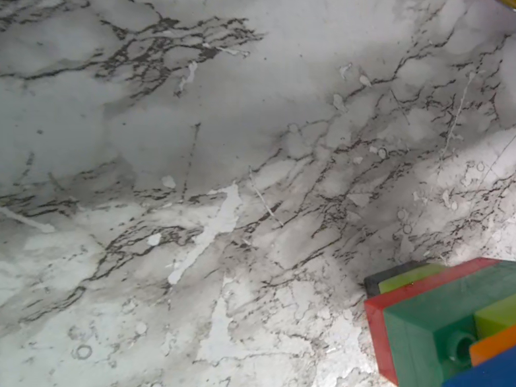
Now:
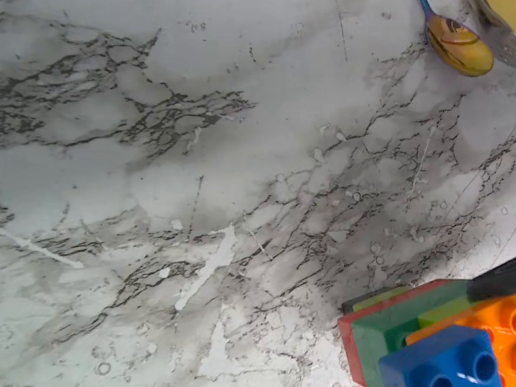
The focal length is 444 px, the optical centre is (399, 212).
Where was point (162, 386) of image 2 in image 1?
[154, 371]
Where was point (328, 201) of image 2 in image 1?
[349, 158]
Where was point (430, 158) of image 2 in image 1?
[467, 110]
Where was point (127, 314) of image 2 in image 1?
[110, 288]
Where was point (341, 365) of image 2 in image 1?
[361, 348]
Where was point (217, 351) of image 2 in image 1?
[218, 332]
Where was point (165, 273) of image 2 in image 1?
[156, 239]
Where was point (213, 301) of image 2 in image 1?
[213, 274]
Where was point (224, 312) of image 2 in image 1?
[227, 286]
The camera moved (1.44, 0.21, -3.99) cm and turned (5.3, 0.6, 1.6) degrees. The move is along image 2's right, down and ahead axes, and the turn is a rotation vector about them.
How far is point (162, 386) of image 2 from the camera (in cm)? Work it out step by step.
In image 1: (154, 371)
Lens distortion: small, but non-square pixels can throw off triangulation
Estimated depth ~ 21.4 cm
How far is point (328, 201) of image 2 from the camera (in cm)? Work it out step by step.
In image 1: (349, 158)
Lens distortion: small
With the camera's turn undone = (349, 158) rotated by (-5.3, -0.6, -1.6) degrees = (344, 201)
Parallax in x = 344 - 328 = 16 px
Pixels from centre = 344 - 399 = -55 px
Depth = (focal length * move right - pixels from centre * move ahead) / parallax = (444 * 1.44 - (-55) * (-3.99)) / 16 = (639.36 - 219.45) / 16 = 419.91 / 16 = 26.2 cm
